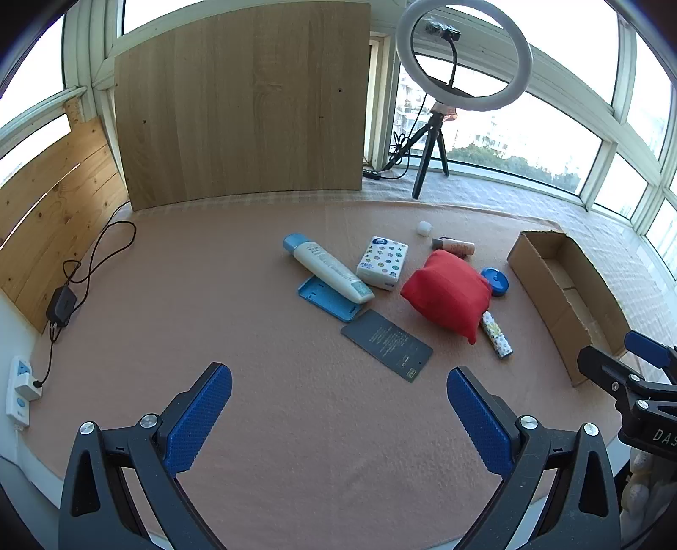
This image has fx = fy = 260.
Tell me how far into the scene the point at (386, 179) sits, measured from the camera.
0.555 m
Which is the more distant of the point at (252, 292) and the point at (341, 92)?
the point at (341, 92)
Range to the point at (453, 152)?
0.607 m
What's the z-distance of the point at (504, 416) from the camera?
0.066 m
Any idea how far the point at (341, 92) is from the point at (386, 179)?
0.234 m
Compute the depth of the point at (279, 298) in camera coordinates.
0.324 m
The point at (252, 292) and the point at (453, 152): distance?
0.643 m
